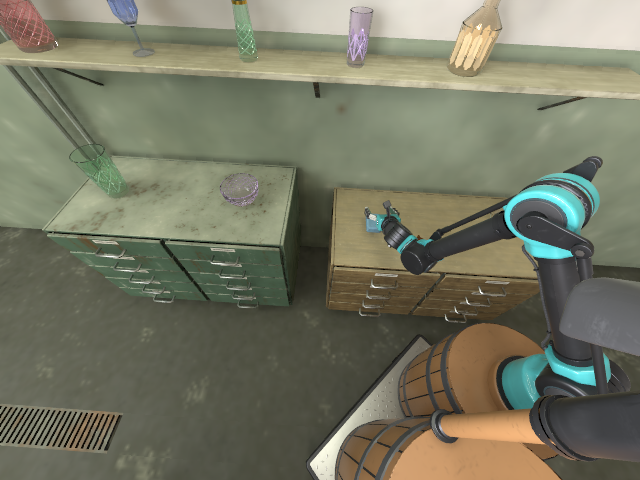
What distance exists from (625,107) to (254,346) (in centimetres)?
202.6

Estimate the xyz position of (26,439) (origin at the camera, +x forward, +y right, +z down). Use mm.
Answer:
(1243, -1420, 965)

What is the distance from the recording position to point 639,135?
3.611 feet

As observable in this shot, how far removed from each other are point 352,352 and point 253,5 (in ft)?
5.330

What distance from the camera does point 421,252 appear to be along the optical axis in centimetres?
80.1

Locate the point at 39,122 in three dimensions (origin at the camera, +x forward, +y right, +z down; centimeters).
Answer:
(122.5, -133.9, -56.1)

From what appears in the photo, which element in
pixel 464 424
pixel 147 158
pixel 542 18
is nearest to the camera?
pixel 464 424

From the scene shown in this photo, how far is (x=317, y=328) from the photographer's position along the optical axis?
1.583m

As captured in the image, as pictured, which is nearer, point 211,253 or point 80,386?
point 211,253

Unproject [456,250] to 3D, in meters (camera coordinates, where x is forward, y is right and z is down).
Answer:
(0.678, 0.361, 0.028)

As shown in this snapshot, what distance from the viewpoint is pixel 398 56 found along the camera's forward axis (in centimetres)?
91.4

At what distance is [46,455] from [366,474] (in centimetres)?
162.0

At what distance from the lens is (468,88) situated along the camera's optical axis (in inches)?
31.97

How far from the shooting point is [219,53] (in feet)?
2.916

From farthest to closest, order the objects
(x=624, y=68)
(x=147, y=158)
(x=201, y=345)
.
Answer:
1. (x=201, y=345)
2. (x=147, y=158)
3. (x=624, y=68)

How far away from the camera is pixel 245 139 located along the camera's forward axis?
4.043 ft

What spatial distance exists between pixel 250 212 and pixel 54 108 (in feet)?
3.322

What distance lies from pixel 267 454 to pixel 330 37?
1.784 metres

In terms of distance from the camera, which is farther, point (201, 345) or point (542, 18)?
point (201, 345)

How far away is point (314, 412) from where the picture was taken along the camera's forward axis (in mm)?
1331

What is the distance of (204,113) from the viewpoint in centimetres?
113.9

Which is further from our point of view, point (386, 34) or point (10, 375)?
point (10, 375)

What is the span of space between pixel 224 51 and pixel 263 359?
146.3cm
